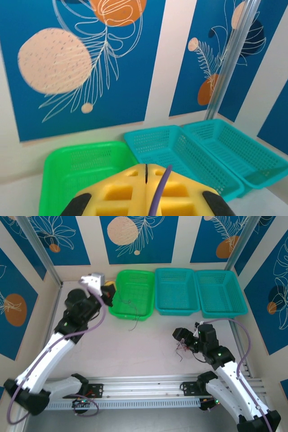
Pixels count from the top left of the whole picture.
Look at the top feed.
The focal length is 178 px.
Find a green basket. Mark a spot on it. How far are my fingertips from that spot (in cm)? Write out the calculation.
Where the fingertips would meet: pixel (147, 173), depth: about 9.4 cm
Green basket: pixel (72, 166), depth: about 56.8 cm
Forward = object depth - fingertip depth = 56.8 - 9.4 = 47.4 cm
Right of the fingertips: about -23.4 cm
Down from the fingertips: about 15.5 cm
Distance = sqrt(forward^2 + right^2 + down^2) = sqrt(47.4^2 + (-23.4)^2 + 15.5^2) = 55.1 cm
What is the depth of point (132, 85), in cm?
60.6
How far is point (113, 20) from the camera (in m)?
0.477
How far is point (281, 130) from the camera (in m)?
0.665
